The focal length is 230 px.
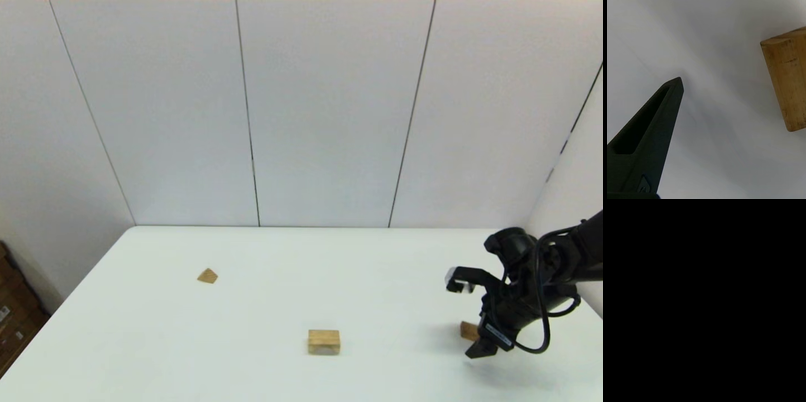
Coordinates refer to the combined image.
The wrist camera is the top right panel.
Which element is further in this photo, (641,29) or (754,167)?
(754,167)

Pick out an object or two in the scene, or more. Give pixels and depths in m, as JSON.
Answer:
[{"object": "oblong block", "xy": [795, 77], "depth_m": 0.114}]

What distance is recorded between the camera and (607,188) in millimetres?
71

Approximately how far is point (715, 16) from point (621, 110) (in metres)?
0.087

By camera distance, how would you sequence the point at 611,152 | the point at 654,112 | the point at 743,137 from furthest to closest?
the point at 743,137, the point at 654,112, the point at 611,152

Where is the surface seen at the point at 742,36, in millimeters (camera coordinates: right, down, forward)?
(21, -37, 129)

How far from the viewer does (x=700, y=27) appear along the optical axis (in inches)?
5.11

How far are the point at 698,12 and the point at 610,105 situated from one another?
8.4 centimetres

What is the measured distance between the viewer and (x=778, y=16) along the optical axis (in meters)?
0.122

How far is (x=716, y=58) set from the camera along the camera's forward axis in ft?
0.449

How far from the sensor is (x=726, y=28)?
0.421ft

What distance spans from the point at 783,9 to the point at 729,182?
0.133 meters

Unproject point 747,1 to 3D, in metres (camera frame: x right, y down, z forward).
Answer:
(0.022, -0.054, 0.120)

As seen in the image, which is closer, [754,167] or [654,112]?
[654,112]

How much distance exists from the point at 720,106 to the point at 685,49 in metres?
0.043

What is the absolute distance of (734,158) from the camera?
0.170 metres

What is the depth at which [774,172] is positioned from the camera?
17.3 cm

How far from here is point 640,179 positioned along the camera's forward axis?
0.269ft
